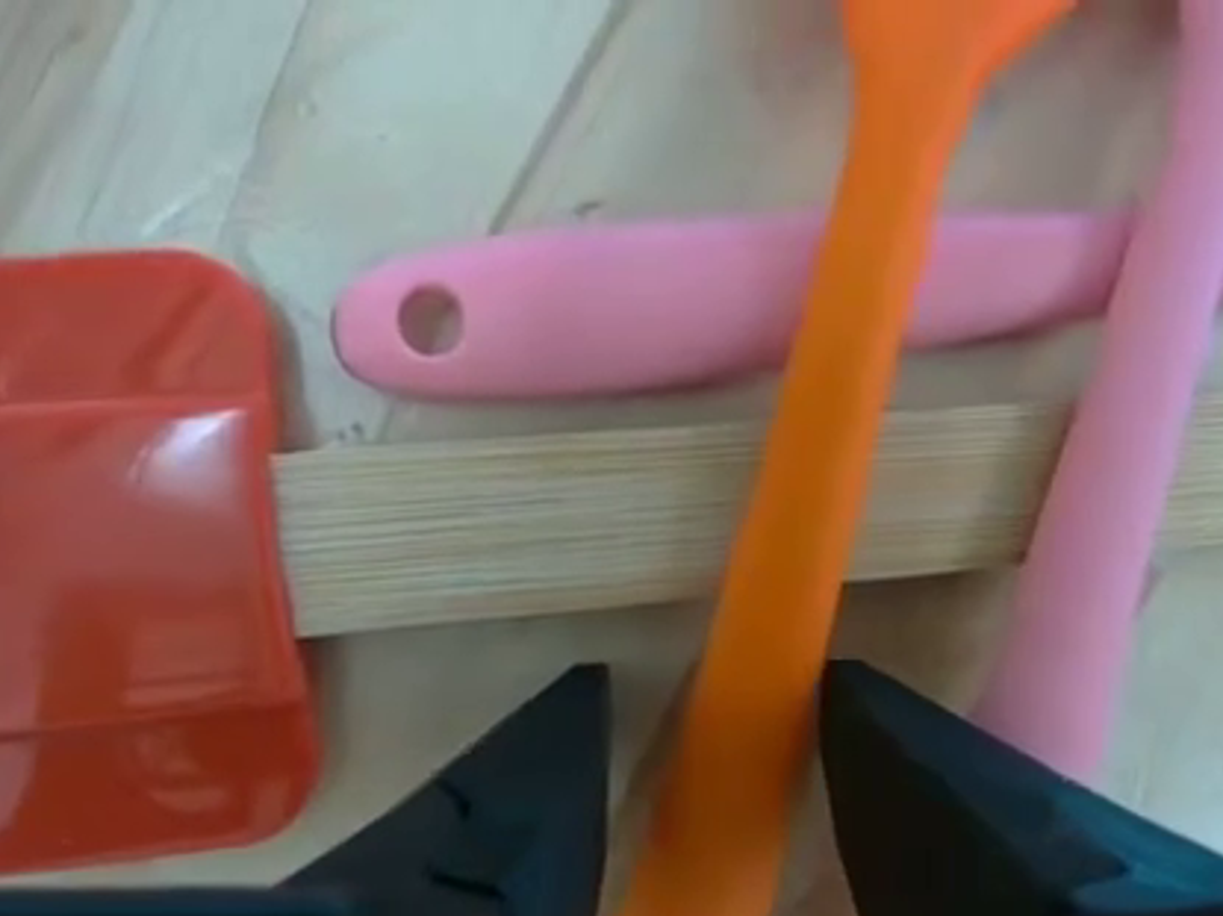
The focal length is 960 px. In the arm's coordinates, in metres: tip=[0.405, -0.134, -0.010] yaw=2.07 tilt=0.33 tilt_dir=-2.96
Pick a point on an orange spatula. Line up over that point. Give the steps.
Orange spatula: pixel (732, 755)
Going straight down, the gripper lands at: (719, 705)
Gap right in the image ≈ -0.001 m
Gap up in the image ≈ -0.003 m
Image right, in the arm's axes = (cos(yaw), sin(yaw)) = (cos(2.07), sin(2.07)) = (-0.479, 0.878)
Image up, in the arm's axes = (-sin(yaw), cos(yaw)) = (-0.878, -0.479)
Move = gap right × image right + gap up × image up = -0.001 × (-0.479, 0.878) + (-0.003) × (-0.878, -0.479) = (0.003, 0.001) m
New position = tip + move = (0.405, -0.134) + (0.003, 0.001) = (0.408, -0.133) m
Length of the move = √(0.003² + 0.001²) = 0.003 m
Lined up before the move (within 0.02 m)? 0.003 < 0.02, so yes
